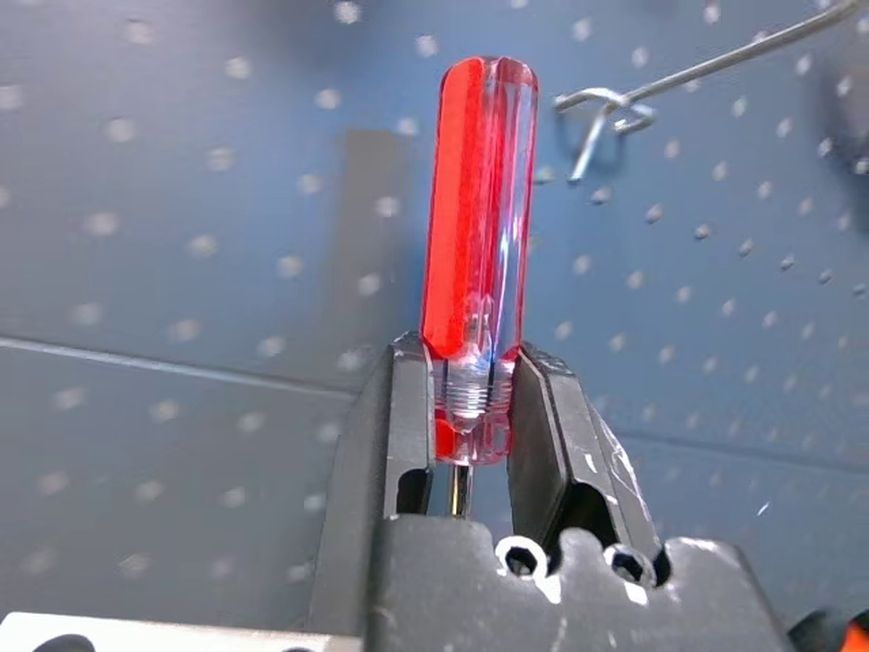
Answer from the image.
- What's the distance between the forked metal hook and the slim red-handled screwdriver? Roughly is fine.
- 10cm
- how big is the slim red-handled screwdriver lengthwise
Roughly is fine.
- 9cm
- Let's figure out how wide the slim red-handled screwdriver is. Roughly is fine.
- 2cm
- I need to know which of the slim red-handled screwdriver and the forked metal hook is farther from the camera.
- the forked metal hook
